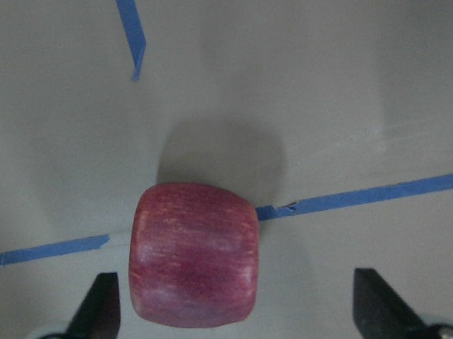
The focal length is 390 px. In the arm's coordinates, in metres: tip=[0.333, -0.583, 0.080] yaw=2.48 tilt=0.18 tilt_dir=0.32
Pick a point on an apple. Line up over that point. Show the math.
Apple: at (193, 268)
Spot straight below the gripper: (235, 243)
Error right in the image ≈ -0.020 m
Error up in the image ≈ -0.012 m
Image right, in the arm's axes = (cos(yaw), sin(yaw)) = (cos(2.48), sin(2.48)) = (-0.789, 0.614)
Image up, in the arm's axes = (-sin(yaw), cos(yaw)) = (-0.614, -0.789)
Move = error right * image right + error up * image up = -0.020 * (-0.789, 0.614) + (-0.012) * (-0.614, -0.789) = (0.023, -0.003) m
Target = tip + move = (0.333, -0.583) + (0.023, -0.003) = (0.356, -0.586) m
Length of the move = sqrt(0.023^2 + (-0.003)^2) = 0.023 m
Lined up before moving (within 0.02 m)? 0.023 >= 0.02, so no
